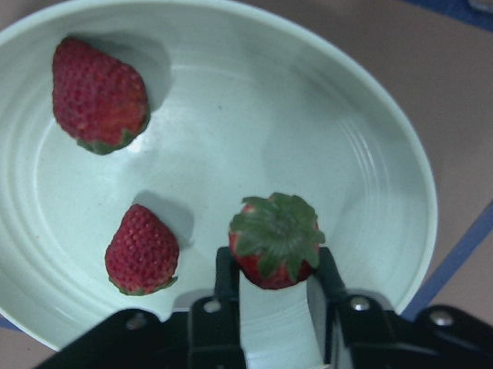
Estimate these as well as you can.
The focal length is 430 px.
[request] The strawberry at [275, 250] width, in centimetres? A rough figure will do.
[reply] Roughly 3cm.
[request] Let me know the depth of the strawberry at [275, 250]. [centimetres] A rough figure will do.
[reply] Maybe 13cm.
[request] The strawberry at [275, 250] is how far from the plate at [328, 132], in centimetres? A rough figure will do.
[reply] Around 5cm.
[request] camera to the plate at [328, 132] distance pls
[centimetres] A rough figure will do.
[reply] About 16cm.
